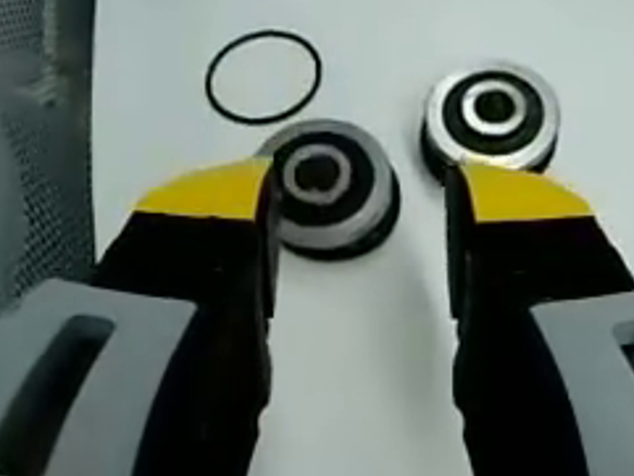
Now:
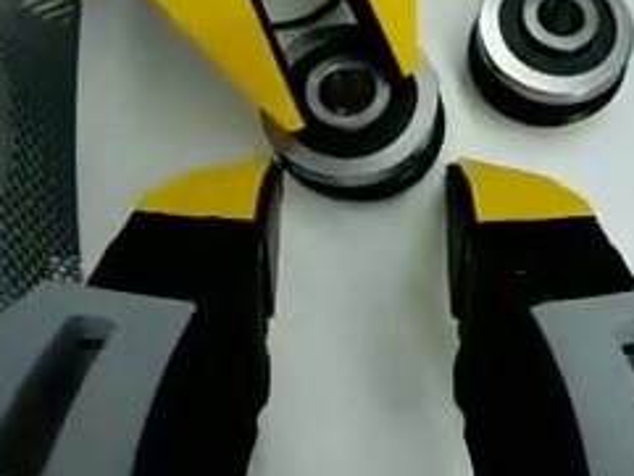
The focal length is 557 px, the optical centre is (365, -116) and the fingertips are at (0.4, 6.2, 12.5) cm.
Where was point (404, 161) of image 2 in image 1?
[369, 226]
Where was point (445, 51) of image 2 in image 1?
[401, 142]
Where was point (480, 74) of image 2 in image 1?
[430, 158]
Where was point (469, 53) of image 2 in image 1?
[420, 143]
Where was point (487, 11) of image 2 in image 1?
[434, 107]
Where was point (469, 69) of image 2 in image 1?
[421, 155]
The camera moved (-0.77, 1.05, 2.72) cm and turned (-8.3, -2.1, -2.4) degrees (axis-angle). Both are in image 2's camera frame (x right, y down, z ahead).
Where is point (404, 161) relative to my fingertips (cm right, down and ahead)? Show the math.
Match in image 1: (369, 226)
Lens distortion: too large to triangulate
Estimated depth ~ 11.0 cm
Right of the camera ~ 0.8 cm
Down from the camera ~ 6.0 cm
Offset = (right, down, depth) - fingertips = (0.8, 6.0, 11.0) - (0.4, 6.2, 12.5) = (0.4, -0.2, -1.5) cm
Would the fingertips close on that exact spot? yes
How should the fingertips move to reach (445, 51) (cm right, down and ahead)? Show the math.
Match in image 1: (401, 142)
Lens distortion: large, but it has little effect on this depth
Without the rotation = (401, 142) rotated by (8.3, 2.1, 2.4) degrees = (410, 52)
Parallax in x = 410 - 445 = -35 px
Pixels from centre = 410 - 365 = 45 px
Depth = (focal length * move right - pixels from centre * move ahead) / parallax = (557 * (-0.77) - 45 * 2.72) / (-35) = (-428.89 - 122.4) / (-35) = -551.29 / (-35) = 15.8 cm
Right of the camera ~ 2.3 cm
Down from the camera ~ 4.9 cm
Offset = (right, down, depth) - fingertips = (2.3, 4.9, 15.8) - (0.4, 6.2, 12.5) = (1.9, -1.3, 3.3) cm
Would the fingertips close on that exact spot? no
